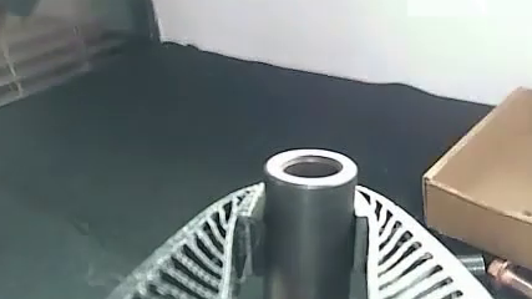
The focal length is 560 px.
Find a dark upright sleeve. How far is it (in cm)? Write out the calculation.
Pixel: (310, 246)
Opposite edges: (262, 244), (353, 246)
Size in the image = √((353 − 262)² + (246 − 244)²) = 91 px
Real size ≈ 2.0 cm
Depth = focal length × real size / size in the image = 560 × 2.0 / 91 = 12.3 cm
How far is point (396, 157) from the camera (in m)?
0.46
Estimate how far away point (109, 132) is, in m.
0.55
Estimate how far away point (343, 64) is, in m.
0.60
